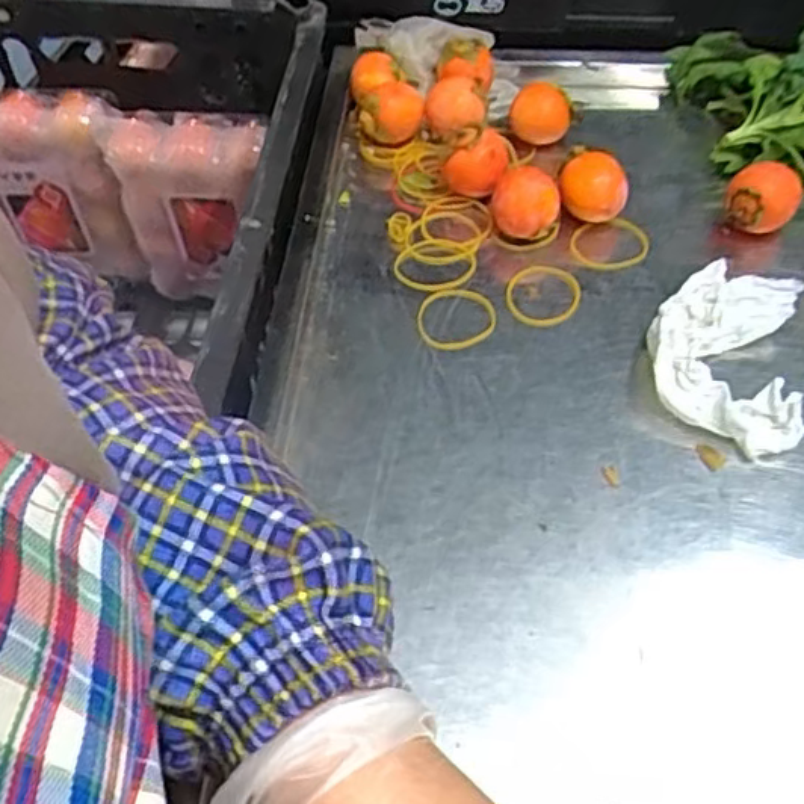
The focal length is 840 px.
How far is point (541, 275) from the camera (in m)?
0.52
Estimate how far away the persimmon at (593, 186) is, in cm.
54.8
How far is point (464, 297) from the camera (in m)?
0.50
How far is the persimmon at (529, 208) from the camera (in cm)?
53.3
